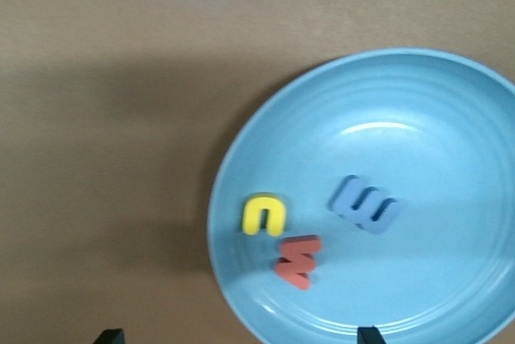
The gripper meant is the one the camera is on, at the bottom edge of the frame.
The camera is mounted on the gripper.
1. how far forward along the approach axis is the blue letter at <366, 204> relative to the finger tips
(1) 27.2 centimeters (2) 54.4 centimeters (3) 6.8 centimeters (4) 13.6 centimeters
3
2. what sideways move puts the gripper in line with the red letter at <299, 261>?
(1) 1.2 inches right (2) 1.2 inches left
1
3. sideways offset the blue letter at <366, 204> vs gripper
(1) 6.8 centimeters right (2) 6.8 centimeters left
1
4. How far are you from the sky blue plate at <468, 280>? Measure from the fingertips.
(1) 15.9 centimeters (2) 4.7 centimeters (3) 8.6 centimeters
1
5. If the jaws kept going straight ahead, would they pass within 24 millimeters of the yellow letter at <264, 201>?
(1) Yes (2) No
2
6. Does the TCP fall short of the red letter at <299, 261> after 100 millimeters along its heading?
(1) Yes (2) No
2
